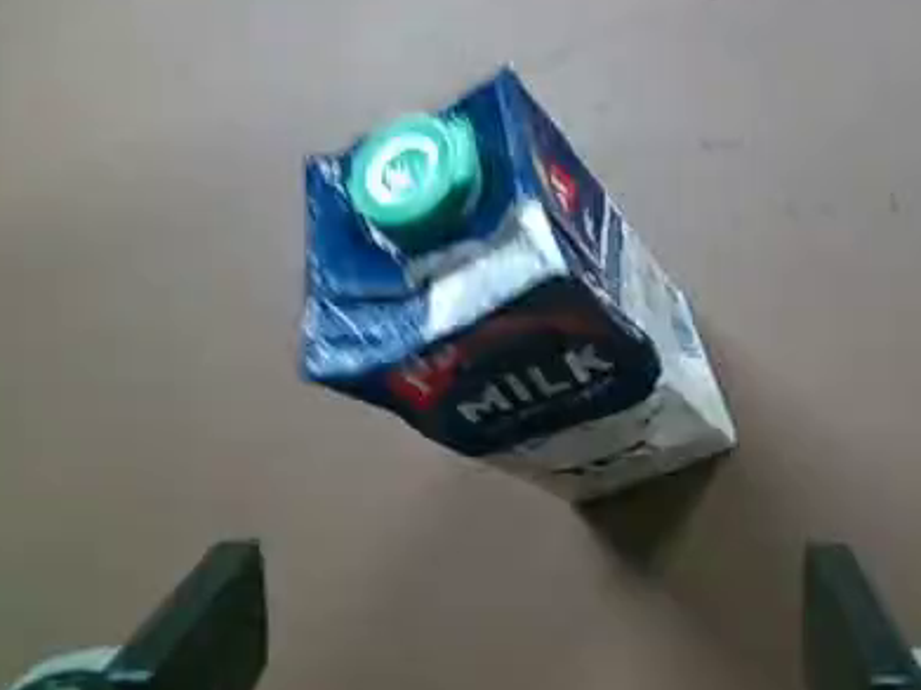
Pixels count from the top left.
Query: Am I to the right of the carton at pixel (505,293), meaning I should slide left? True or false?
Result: true
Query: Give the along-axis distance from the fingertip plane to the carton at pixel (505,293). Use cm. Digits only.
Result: 4.9
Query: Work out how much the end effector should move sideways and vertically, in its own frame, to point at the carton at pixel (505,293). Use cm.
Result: 1.1 left, 3.6 up
